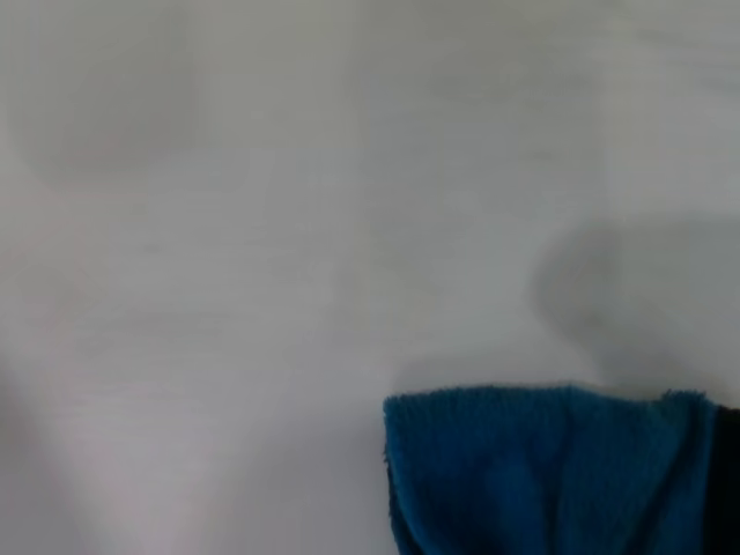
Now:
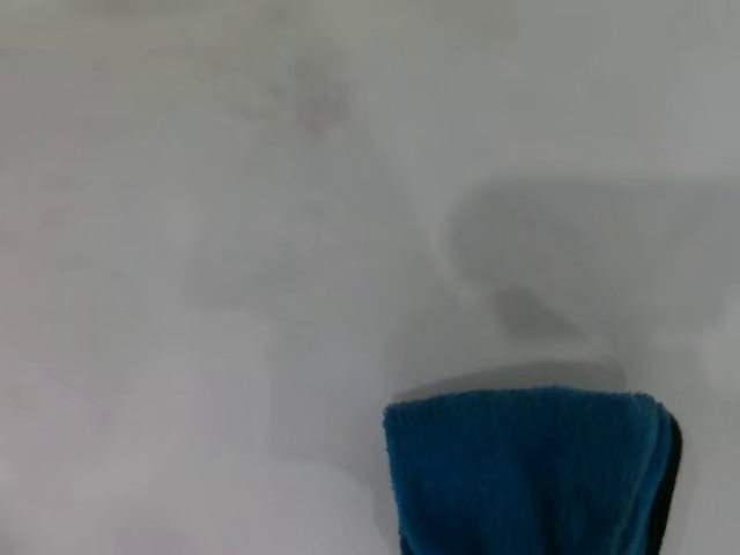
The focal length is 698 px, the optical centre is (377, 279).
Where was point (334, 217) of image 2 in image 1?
out of view
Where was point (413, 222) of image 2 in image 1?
out of view
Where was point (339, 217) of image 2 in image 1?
out of view
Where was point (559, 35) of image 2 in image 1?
out of view
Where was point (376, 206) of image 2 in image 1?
out of view
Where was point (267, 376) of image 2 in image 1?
out of view
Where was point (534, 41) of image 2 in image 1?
out of view
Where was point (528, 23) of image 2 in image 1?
out of view
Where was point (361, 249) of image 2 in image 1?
out of view
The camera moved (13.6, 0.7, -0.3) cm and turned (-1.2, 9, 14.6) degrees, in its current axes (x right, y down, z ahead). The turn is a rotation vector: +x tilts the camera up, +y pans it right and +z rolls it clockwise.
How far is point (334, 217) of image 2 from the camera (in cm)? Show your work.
Match in image 1: out of view, so can't triangulate
Depth ≈ 21.8 cm
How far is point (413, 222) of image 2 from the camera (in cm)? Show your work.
Match in image 1: out of view, so can't triangulate
Depth ≈ 21.9 cm
